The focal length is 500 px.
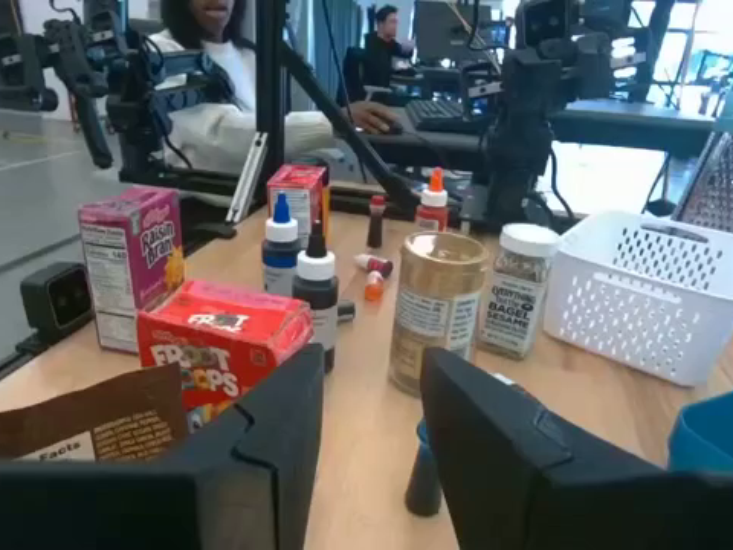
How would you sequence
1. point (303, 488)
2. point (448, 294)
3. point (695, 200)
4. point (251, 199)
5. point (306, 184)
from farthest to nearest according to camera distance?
1. point (251, 199)
2. point (695, 200)
3. point (306, 184)
4. point (448, 294)
5. point (303, 488)

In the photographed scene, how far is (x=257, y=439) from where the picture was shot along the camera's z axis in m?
0.06

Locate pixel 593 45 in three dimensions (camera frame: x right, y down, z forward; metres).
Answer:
(0.222, -0.226, 0.498)

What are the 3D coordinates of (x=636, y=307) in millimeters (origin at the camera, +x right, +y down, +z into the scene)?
(214, 26, 407)

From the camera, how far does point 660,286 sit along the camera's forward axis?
0.39m

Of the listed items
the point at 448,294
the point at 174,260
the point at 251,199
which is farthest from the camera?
the point at 251,199

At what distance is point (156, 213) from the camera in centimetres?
37.0

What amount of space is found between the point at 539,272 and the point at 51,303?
1.274 feet

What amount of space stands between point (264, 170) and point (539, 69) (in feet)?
1.37

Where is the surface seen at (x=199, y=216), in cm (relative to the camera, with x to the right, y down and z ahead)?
(-25.5, -8.9, 73.9)

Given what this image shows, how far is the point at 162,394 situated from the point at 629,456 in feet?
0.54

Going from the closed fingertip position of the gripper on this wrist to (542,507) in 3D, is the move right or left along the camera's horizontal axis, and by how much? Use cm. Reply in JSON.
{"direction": "right", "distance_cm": 1.7}

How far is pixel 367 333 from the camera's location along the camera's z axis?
44.7 cm

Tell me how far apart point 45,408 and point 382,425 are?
0.22 meters

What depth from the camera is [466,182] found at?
3.274ft

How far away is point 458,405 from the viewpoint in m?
0.08

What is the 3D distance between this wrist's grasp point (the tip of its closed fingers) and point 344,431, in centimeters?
23.9

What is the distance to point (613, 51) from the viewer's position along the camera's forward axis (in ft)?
1.70

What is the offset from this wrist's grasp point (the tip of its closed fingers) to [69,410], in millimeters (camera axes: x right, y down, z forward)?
(-107, 28, 56)

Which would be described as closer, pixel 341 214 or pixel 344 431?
pixel 344 431

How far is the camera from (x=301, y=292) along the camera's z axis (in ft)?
1.17

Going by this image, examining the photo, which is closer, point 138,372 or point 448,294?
point 138,372

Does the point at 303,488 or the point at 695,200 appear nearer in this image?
the point at 303,488

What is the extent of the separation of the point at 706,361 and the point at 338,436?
292mm

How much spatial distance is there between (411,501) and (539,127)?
0.54m

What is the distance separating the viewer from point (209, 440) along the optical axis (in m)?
0.06

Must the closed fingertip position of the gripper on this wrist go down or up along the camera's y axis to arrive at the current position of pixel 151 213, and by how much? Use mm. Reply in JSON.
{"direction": "up", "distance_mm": 66}
